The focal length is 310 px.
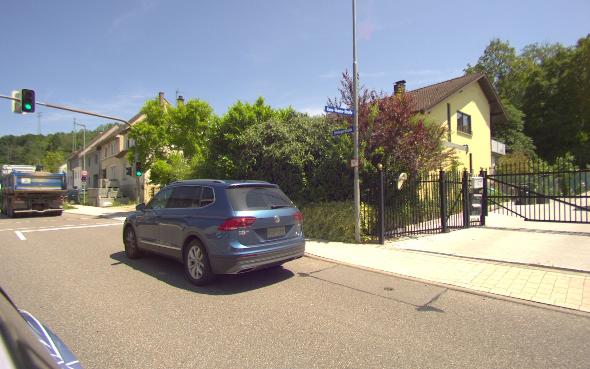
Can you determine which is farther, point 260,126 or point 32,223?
point 32,223

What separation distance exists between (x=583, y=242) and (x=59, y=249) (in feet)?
40.7

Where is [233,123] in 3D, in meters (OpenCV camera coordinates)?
(-2.14, -2.17, 11.49)

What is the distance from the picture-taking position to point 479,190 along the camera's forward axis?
9342 millimetres

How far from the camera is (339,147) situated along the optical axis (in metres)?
8.98

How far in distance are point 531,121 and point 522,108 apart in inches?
92.8

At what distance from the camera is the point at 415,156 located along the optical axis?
27.0 ft

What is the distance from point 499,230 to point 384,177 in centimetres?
378

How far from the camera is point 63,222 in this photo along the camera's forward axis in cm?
1572

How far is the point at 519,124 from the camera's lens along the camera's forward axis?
1401 inches

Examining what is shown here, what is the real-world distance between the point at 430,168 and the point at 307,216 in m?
5.69

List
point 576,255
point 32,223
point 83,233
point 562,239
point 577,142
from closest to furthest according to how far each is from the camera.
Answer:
point 576,255 → point 562,239 → point 83,233 → point 32,223 → point 577,142

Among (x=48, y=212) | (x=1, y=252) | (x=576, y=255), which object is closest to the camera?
(x=576, y=255)

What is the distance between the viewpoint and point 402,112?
8.83 meters

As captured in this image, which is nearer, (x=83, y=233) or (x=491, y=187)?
(x=491, y=187)

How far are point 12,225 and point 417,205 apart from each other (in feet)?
58.2

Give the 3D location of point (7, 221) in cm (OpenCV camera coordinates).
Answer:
(-1502, 196, 1625)

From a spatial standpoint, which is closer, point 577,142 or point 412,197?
point 412,197

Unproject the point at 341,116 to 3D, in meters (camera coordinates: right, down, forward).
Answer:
(1.59, -2.01, 9.49)

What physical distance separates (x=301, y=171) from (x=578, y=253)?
6.28 m

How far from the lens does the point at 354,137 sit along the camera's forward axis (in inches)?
396

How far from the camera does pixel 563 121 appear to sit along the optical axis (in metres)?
40.2

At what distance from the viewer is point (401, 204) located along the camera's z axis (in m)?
9.25
